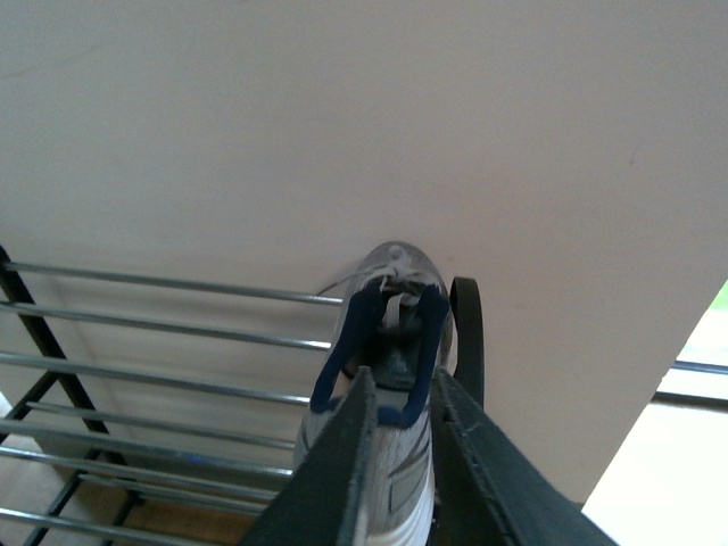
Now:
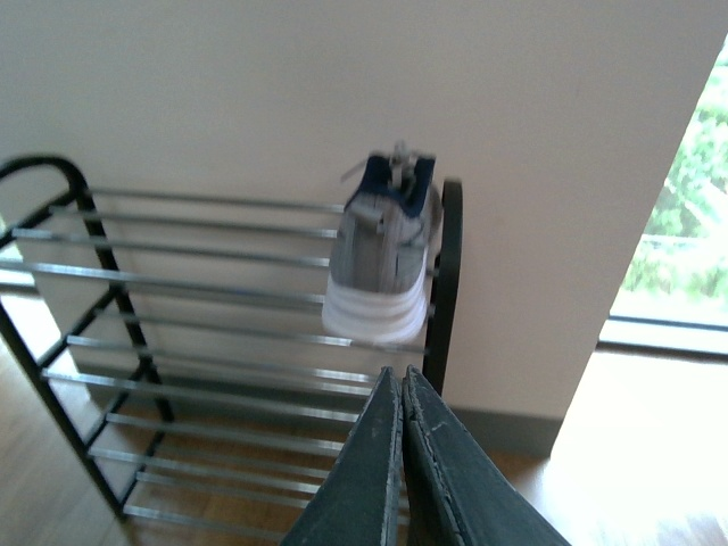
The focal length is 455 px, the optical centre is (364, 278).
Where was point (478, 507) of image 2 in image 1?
on the gripper
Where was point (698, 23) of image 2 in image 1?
out of view
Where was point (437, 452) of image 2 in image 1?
on the gripper
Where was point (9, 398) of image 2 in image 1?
out of view
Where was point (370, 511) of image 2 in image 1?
on the gripper
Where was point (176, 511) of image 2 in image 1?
out of view
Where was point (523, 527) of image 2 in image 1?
on the gripper
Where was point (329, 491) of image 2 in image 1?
on the gripper
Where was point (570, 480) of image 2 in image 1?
out of view
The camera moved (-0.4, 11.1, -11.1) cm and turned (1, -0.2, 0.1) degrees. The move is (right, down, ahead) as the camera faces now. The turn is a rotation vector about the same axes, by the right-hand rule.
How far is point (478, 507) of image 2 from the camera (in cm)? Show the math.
Same point in image 1: it moves with the camera, so can't triangulate
Depth ≈ 6.2 cm
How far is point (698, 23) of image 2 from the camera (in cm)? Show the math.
Same point in image 1: out of view, so can't triangulate
Depth ≈ 41.0 cm
